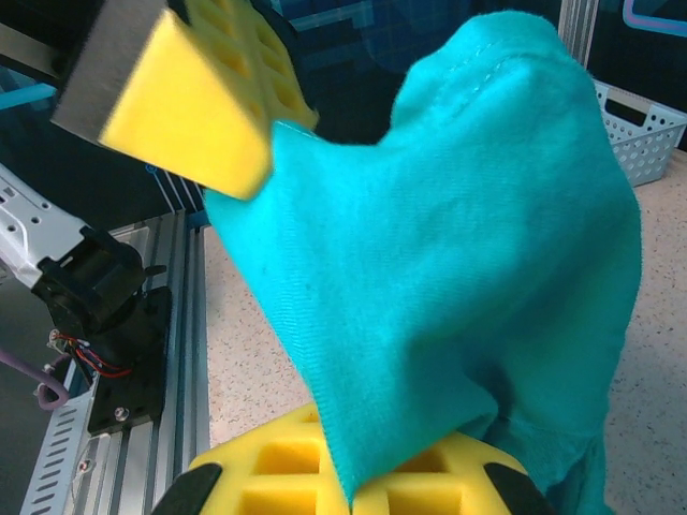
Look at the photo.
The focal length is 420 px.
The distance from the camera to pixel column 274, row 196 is 8.1 cm.
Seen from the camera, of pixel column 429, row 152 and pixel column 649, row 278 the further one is pixel column 649, row 278.
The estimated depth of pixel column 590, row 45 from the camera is 71.1 cm.
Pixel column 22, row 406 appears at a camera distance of 45.4 cm.
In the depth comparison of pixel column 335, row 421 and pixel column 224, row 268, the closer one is pixel column 335, row 421.
